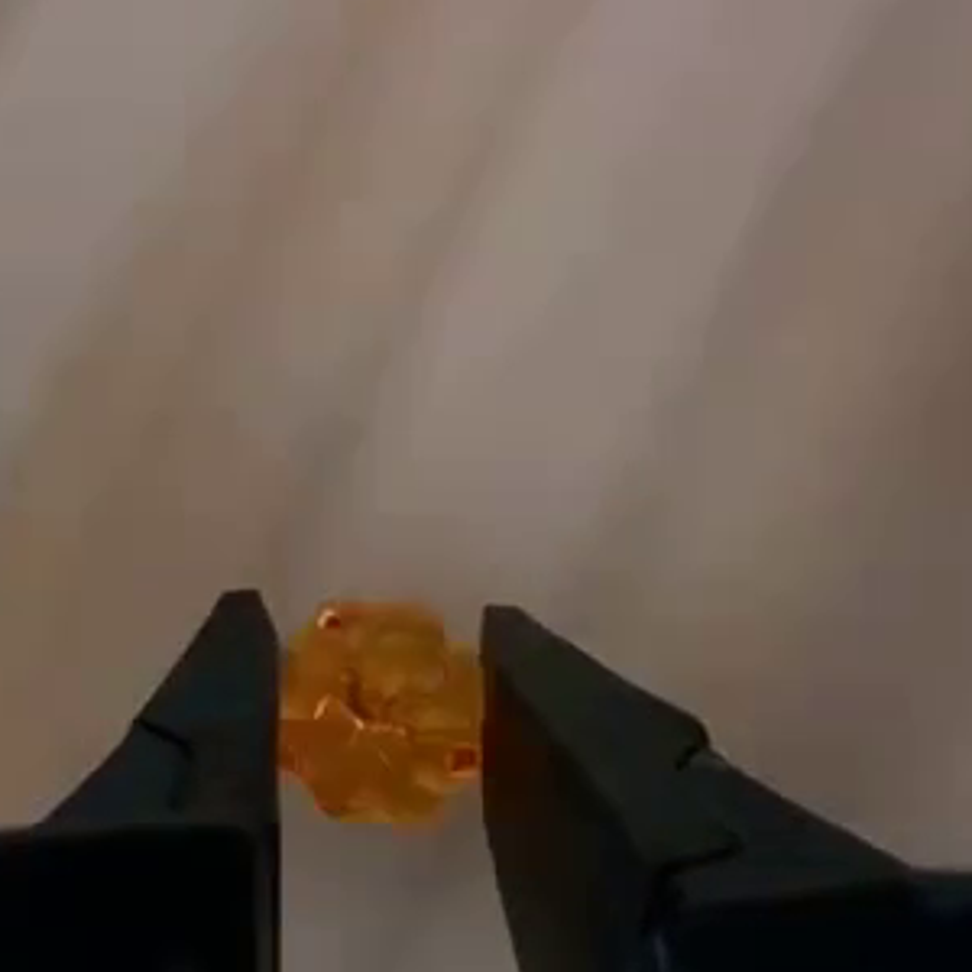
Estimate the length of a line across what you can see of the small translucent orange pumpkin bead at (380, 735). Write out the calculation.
Actual span ≈ 2.2 cm
Edge pixels: (380, 604), (380, 821)
Span in pixels = 821 − 604 = 217 px
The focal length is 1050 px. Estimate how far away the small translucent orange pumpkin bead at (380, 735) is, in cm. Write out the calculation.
Depth = focal length × actual span / span in pixels = 1050 × 2.2 / 217 = 10.6 cm
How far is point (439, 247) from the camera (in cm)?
12.0
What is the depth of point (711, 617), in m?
0.123
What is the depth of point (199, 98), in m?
0.118
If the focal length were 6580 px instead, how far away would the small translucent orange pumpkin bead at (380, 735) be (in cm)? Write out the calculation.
Depth = focal length × actual span / span in pixels = 6580 × 2.2 / 217 = 66.7 cm
